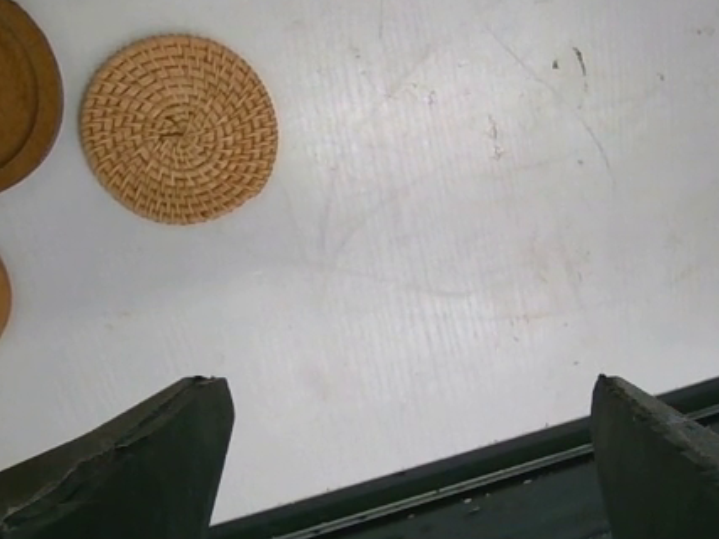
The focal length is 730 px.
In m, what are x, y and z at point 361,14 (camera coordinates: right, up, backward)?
(0.002, 0.138, -0.404)

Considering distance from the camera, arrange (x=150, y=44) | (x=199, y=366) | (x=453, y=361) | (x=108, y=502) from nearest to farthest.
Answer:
(x=108, y=502) → (x=150, y=44) → (x=199, y=366) → (x=453, y=361)

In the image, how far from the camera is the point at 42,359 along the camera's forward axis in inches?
16.40

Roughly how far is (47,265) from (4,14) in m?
0.13

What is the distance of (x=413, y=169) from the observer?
42.9cm

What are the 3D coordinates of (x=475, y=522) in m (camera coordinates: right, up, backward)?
(0.081, -0.176, -0.497)

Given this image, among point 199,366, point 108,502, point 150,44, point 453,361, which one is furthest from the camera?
point 453,361

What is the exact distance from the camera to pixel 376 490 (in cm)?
47.8

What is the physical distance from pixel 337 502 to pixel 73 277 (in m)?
0.21

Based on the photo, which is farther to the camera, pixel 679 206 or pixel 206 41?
pixel 679 206

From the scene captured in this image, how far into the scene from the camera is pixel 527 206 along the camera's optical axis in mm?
447

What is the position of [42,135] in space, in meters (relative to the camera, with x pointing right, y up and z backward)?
(-0.158, 0.067, -0.383)

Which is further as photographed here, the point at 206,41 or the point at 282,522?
the point at 282,522

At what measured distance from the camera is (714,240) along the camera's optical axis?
47.6 centimetres

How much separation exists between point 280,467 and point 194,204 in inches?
6.74

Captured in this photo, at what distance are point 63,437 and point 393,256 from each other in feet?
0.71

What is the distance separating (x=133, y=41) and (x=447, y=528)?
358mm

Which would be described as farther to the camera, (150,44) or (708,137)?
(708,137)

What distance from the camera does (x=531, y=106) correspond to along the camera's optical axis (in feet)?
1.42

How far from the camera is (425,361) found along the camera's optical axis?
458 mm

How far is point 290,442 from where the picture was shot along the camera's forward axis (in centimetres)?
45.4

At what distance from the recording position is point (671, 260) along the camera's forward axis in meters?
0.47

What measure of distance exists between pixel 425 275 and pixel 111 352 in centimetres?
18.6
